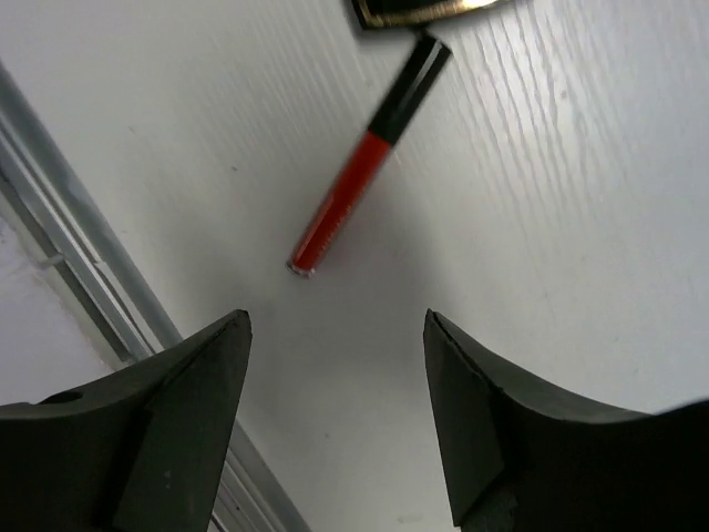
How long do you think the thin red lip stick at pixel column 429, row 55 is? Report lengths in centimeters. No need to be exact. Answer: 10
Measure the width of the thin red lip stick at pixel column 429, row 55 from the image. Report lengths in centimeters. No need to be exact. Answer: 1
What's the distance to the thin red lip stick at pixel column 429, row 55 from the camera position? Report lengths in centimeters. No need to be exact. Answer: 15
